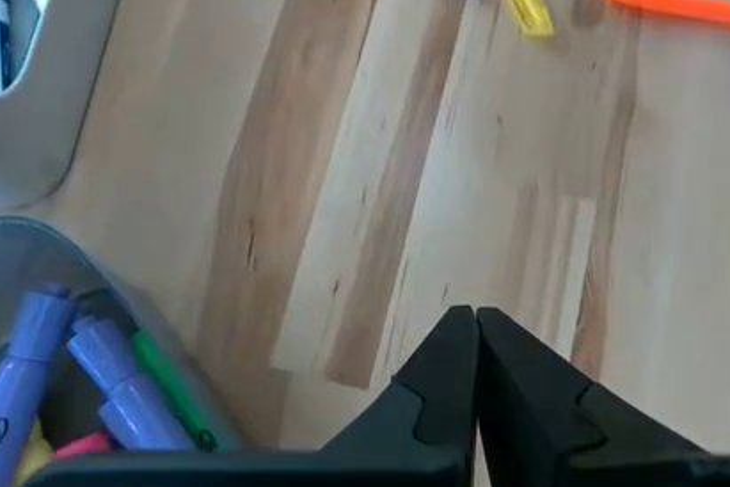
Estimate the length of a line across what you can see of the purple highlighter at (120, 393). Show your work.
Physical span: about 2.0 cm
Edge pixels: (100, 407), (148, 376)
Apparent span = sqrt((148 - 100)^2 + (407 - 376)^2) = 57 px
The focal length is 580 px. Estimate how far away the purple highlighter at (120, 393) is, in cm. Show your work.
Distance = focal length * physical span / apparent span = 580 * 2.0 / 57 = 20.4 cm
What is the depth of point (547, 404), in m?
0.068
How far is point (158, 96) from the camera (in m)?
0.267
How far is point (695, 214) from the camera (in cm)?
29.2
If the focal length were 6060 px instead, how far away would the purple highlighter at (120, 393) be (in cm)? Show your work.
Distance = focal length * physical span / apparent span = 6060 * 2.0 / 57 = 212.6 cm
